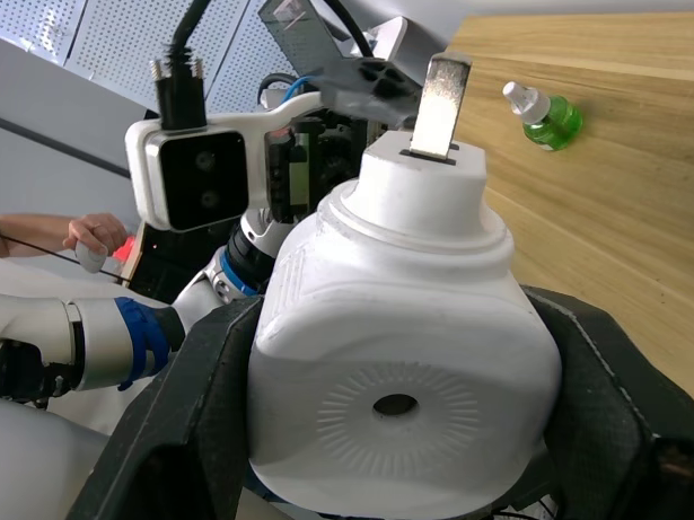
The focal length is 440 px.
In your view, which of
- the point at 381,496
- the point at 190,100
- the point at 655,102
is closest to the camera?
the point at 381,496

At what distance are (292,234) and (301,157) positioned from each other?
0.100m

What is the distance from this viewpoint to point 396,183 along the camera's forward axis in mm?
69

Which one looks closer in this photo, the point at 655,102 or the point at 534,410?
the point at 534,410

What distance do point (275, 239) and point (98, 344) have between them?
14.3cm

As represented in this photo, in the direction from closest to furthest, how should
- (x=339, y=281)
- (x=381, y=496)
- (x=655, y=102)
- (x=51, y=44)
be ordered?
(x=339, y=281)
(x=381, y=496)
(x=655, y=102)
(x=51, y=44)

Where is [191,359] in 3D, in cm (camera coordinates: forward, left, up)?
(7.2, 2.6, -1.6)

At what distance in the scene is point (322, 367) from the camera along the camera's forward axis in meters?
0.073

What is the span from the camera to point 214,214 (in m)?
0.194

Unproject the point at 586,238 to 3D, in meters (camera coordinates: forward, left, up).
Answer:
(0.353, -0.194, 0.017)

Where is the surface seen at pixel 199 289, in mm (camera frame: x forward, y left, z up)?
(345, 115, -23)

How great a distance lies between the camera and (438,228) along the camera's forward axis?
0.071 metres

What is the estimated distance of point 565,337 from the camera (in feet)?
0.250

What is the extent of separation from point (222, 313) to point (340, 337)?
0.029 metres

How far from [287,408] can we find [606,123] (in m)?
0.407

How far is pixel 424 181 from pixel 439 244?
11mm

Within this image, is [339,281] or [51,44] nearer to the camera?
[339,281]

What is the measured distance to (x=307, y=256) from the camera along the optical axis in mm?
80

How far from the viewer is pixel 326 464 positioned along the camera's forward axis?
0.086 metres

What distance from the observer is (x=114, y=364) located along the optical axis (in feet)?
1.023

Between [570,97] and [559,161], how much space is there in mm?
71

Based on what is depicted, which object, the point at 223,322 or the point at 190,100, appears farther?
the point at 190,100

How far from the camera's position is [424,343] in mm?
70
